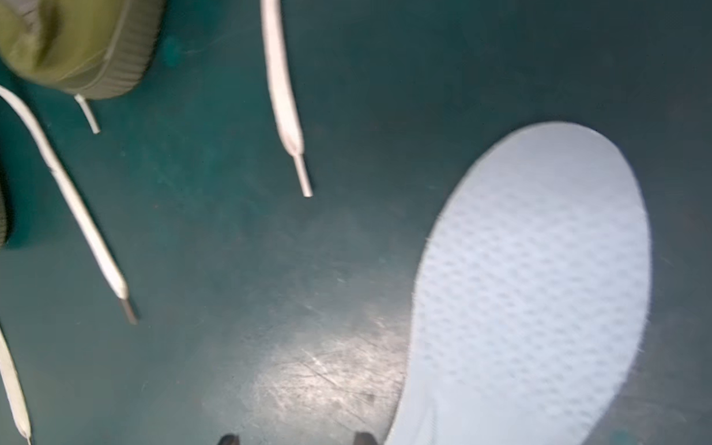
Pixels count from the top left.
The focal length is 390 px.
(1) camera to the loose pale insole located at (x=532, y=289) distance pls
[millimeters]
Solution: It's roughly 182 mm from the lens.
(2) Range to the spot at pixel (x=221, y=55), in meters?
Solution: Around 0.21 m.
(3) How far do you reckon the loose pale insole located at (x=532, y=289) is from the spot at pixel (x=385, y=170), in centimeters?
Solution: Somewhere around 8 cm.
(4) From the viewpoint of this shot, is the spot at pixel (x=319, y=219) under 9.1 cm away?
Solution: nope
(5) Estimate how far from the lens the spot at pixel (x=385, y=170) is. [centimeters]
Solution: That's 19 cm.
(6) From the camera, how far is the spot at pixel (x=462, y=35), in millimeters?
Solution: 181 mm.
